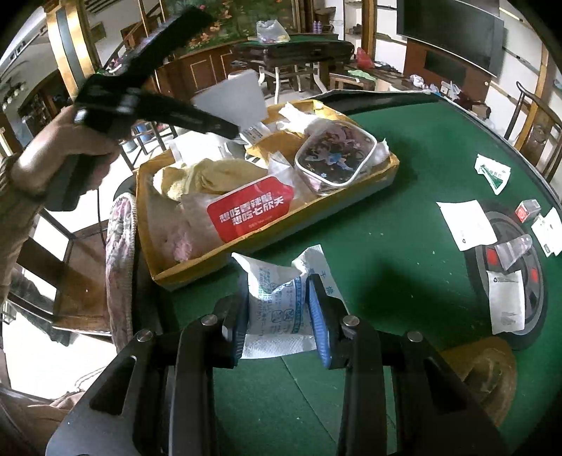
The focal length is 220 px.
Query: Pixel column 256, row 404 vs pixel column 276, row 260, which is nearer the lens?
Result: Pixel column 256, row 404 is closest.
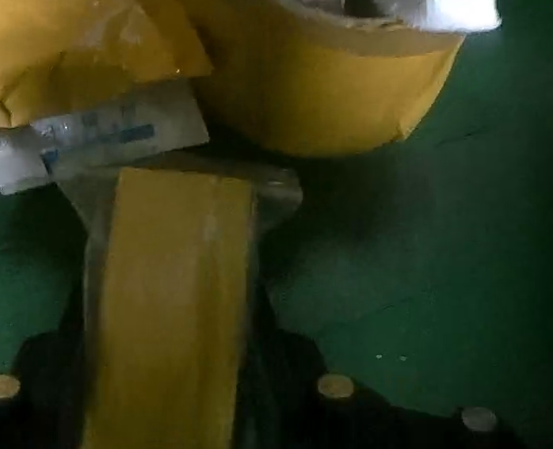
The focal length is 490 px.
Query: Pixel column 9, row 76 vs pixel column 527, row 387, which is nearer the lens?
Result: Pixel column 9, row 76 is closest.
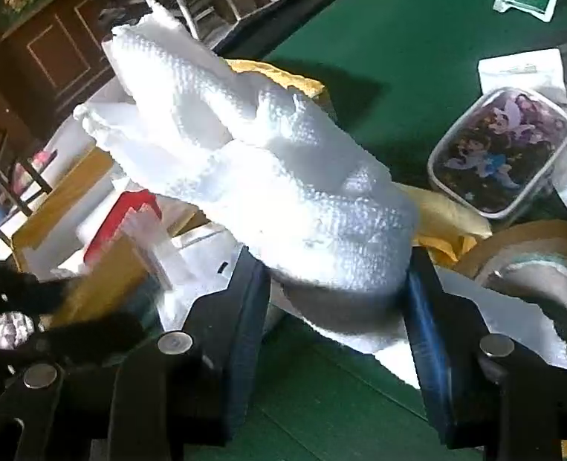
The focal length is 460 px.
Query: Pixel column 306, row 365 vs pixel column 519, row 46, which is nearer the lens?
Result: Pixel column 306, row 365 is closest.
